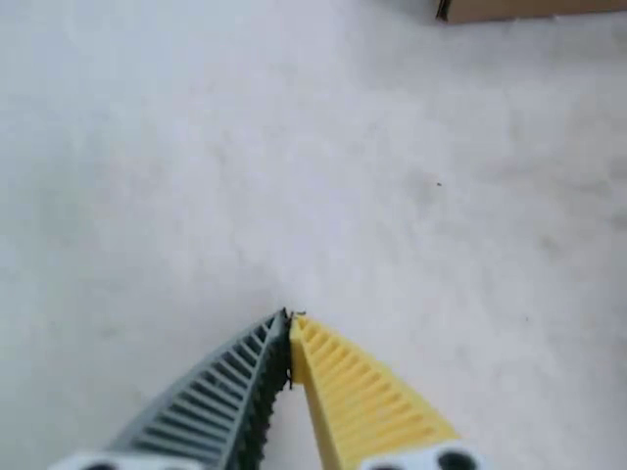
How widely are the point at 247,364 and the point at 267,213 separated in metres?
0.073

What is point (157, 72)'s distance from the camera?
0.186 meters

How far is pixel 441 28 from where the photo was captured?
179mm

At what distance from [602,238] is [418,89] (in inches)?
3.33

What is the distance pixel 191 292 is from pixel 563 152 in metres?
0.144

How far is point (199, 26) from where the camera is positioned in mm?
191

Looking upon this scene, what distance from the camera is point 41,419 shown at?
15.3 centimetres

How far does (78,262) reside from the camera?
0.547 ft

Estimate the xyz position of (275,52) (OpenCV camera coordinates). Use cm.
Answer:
(-1.6, -7.6, 18.4)

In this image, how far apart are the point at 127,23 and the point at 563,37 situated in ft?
0.594

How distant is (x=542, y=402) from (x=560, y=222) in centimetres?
6.1

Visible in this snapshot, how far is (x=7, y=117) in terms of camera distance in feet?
0.614

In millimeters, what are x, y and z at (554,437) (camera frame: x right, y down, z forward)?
(75, 62, 137)

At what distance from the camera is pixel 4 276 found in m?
0.168

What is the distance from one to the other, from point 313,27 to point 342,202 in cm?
7.8

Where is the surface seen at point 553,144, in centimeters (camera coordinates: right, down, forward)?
(8.7, -3.4, 16.2)

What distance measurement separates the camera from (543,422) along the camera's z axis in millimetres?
139

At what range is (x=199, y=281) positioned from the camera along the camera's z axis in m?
0.161
